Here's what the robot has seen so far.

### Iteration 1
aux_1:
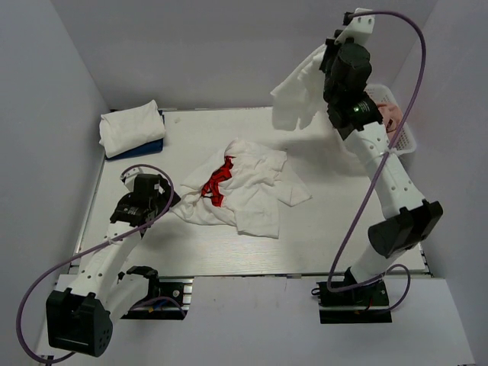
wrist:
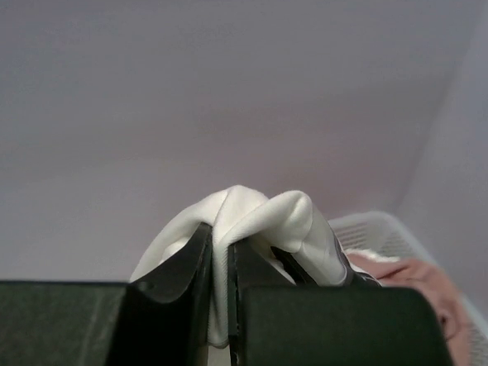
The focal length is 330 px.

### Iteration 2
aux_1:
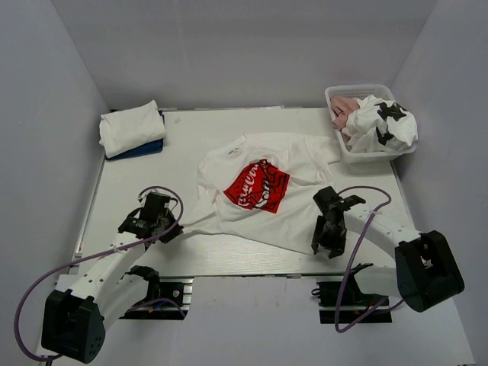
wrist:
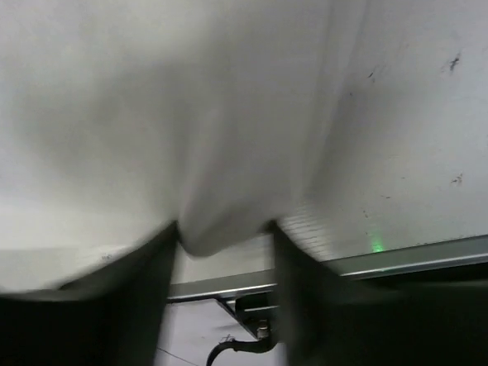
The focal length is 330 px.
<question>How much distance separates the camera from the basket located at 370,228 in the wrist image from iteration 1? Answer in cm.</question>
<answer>64.0 centimeters from the camera.</answer>
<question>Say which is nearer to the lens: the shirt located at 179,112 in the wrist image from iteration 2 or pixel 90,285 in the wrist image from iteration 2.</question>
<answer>Pixel 90,285 in the wrist image from iteration 2, it seems.</answer>
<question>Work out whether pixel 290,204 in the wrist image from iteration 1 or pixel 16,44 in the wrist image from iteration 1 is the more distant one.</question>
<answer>Looks like pixel 16,44 in the wrist image from iteration 1.</answer>
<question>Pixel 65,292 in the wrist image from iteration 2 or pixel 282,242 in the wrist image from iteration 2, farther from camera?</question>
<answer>Pixel 282,242 in the wrist image from iteration 2, I'd say.</answer>
